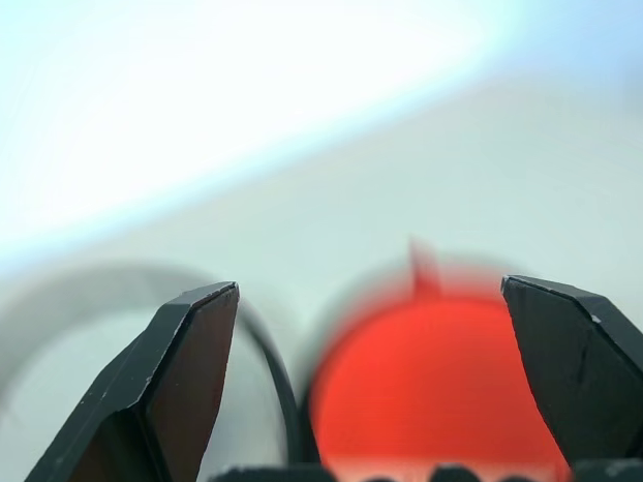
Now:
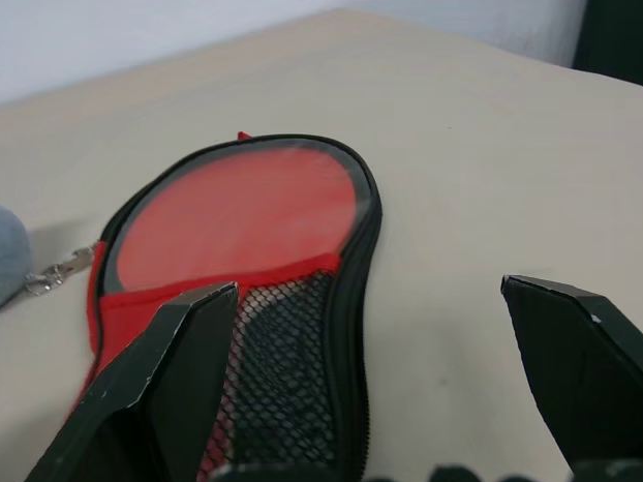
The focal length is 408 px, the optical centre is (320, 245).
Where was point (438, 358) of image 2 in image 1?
out of view
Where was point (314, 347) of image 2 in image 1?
out of view
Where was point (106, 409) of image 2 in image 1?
on the gripper
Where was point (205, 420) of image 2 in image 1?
on the gripper
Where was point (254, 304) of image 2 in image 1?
out of view
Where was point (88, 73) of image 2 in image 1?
[260, 164]
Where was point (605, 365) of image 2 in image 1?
on the gripper
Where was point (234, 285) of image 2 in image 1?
on the gripper
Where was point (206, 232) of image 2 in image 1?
[412, 408]
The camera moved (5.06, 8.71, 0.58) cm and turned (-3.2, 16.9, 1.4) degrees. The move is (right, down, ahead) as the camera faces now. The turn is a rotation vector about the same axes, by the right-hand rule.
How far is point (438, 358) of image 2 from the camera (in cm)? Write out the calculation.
Same point in image 1: out of view, so can't triangulate
Depth ≈ 16.2 cm
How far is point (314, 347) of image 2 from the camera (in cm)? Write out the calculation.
Same point in image 1: out of view, so can't triangulate
Depth ≈ 15.9 cm
